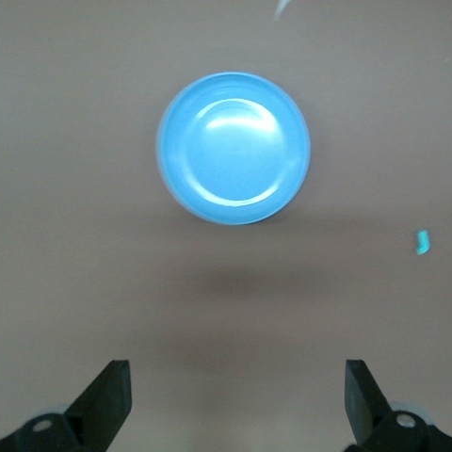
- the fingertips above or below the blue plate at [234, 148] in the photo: below
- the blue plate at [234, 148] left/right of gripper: left
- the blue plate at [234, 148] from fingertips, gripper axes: left 1.1 inches; up 5.7 inches; forward 13.7 inches
